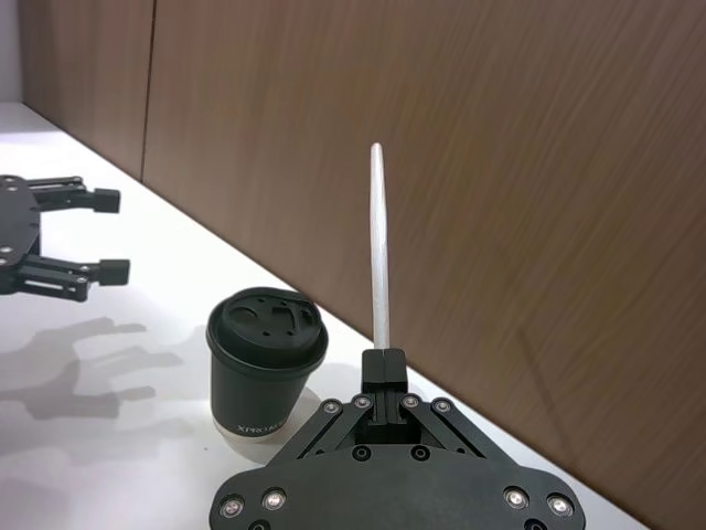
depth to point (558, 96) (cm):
33
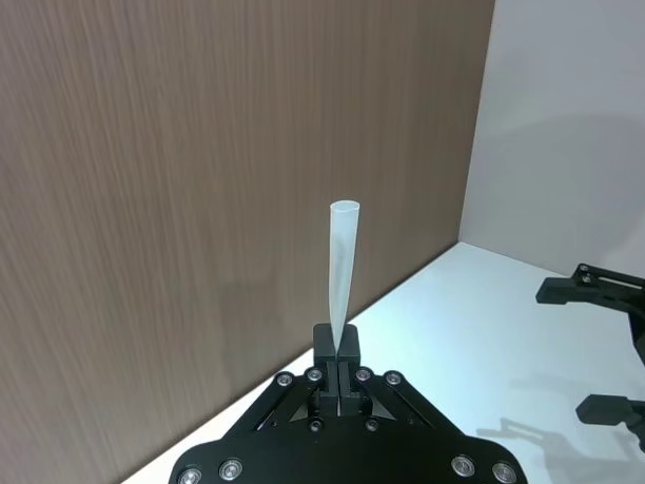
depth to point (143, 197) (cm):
31
